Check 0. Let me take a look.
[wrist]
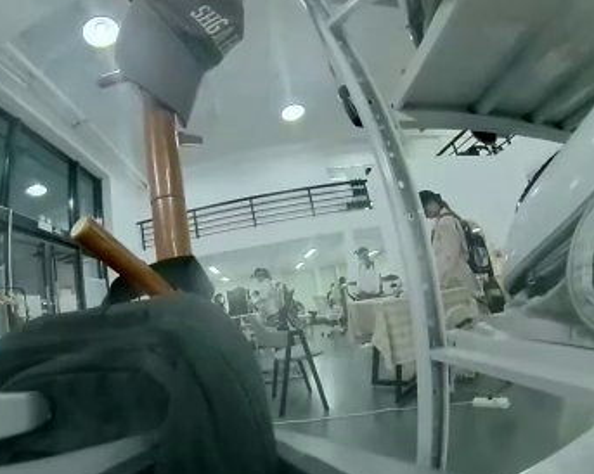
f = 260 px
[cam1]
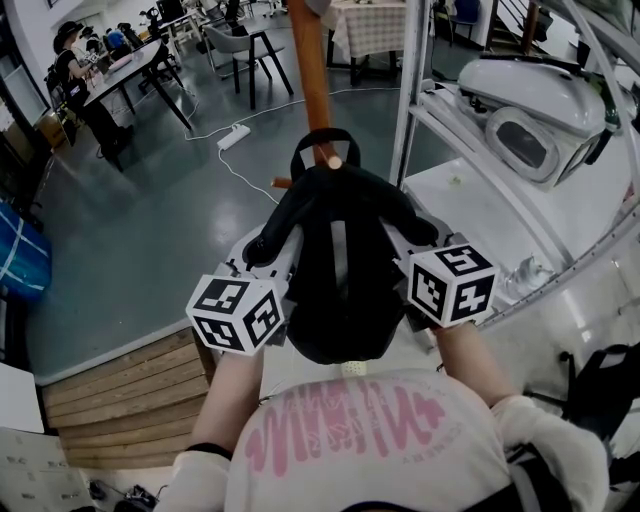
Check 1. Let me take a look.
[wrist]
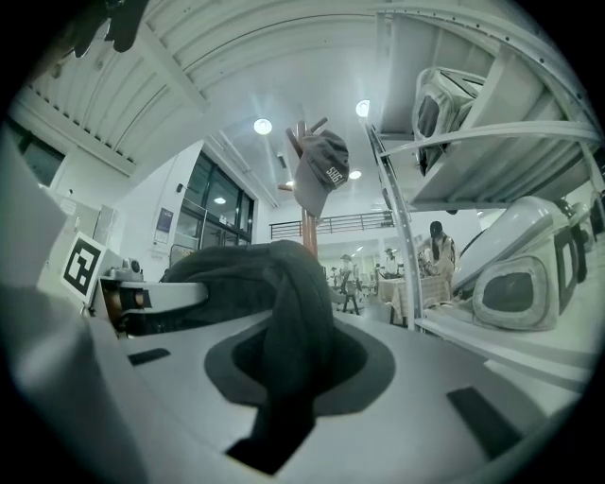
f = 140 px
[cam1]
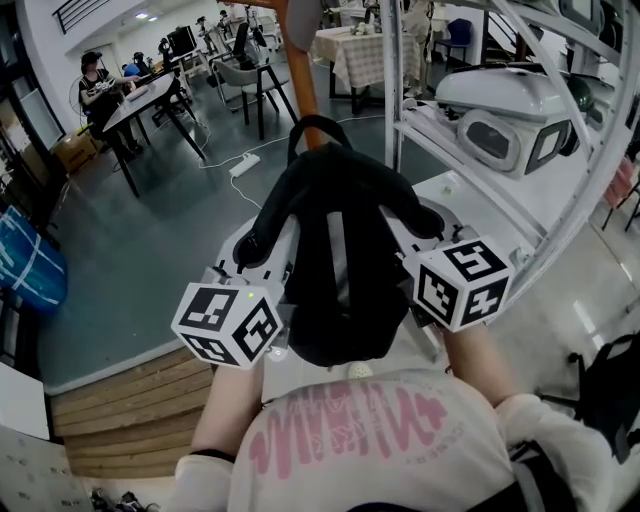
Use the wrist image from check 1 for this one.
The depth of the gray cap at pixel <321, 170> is 0.31 m.
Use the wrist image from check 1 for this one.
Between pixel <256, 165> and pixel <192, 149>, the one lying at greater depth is pixel <256, 165>.
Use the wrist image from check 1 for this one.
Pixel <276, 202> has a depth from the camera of 6.28 m.
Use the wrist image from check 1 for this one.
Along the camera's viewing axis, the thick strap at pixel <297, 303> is 0.09 m out.
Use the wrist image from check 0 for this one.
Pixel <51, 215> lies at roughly 3.11 m from the camera.
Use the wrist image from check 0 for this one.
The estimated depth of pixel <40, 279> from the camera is 2.59 m.
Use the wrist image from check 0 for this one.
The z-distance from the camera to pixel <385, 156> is 0.47 m.
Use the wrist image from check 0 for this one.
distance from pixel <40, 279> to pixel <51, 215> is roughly 1.17 m
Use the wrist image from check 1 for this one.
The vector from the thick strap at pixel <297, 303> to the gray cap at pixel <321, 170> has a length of 0.30 m.
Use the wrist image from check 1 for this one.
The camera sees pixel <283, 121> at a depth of 3.35 m.
